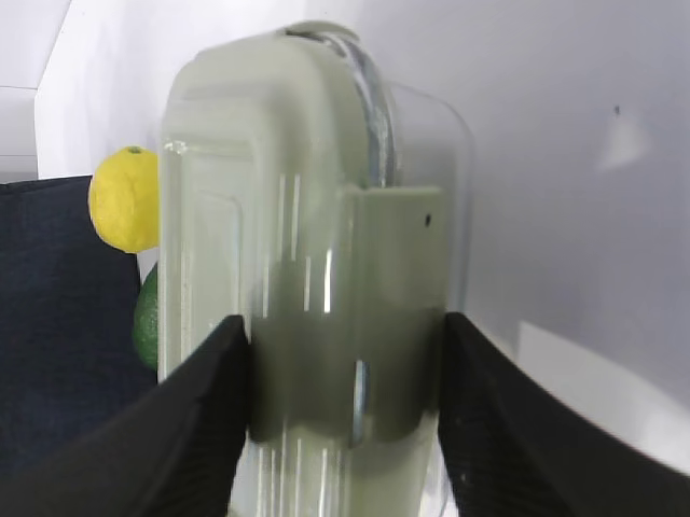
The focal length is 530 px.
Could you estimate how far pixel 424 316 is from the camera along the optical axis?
10.3 centimetres

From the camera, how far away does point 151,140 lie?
37.7cm

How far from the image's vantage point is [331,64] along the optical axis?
0.100 m

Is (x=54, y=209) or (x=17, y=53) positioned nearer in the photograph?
(x=54, y=209)

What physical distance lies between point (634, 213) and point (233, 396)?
8.9 cm

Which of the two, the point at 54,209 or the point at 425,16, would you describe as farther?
the point at 54,209

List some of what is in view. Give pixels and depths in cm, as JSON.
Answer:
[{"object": "lemon", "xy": [124, 198], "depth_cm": 30.7}, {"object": "bag", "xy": [54, 324], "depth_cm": 36.2}, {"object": "cucumber", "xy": [146, 317], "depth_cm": 26.5}]

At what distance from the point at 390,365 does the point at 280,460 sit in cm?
3.0

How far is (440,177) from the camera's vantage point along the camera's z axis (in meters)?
0.147

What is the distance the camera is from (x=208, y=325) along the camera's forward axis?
5.43 inches

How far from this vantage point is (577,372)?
12.3 centimetres

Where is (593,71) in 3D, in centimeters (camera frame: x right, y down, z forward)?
(5.4, -3.7, 11.7)

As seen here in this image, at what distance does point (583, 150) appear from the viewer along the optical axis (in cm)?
12.0

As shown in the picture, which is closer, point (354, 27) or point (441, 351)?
point (441, 351)

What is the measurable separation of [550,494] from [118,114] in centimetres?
46.6

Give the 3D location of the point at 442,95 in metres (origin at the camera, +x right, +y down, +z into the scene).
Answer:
(0.027, -0.041, 0.151)

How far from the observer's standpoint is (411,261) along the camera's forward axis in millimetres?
99

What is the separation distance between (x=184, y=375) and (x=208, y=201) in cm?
5.3
